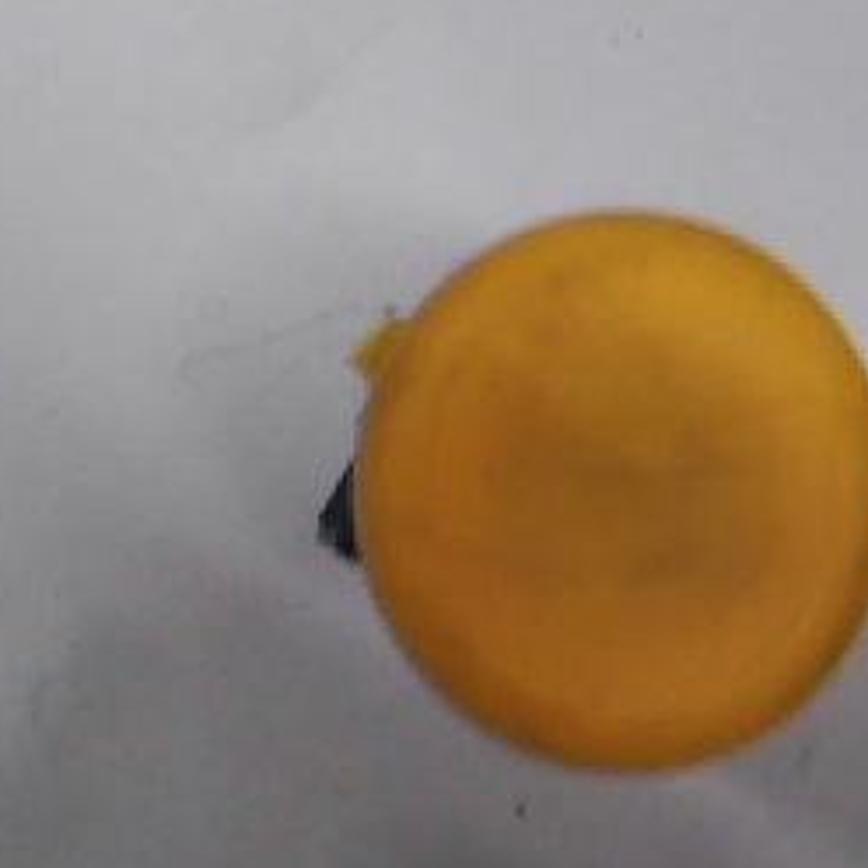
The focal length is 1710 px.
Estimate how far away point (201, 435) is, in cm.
19.1
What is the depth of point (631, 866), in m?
0.190
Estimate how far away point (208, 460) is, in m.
0.191
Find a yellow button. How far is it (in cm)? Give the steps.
Pixel: (628, 491)
Opposite edges: (623, 215), (623, 764)
Size in pixels = 764 - 215 = 549 px
True size ≈ 3.9 cm
Depth = focal length * true size / size in pixels = 1710 * 3.9 / 549 = 12.1 cm
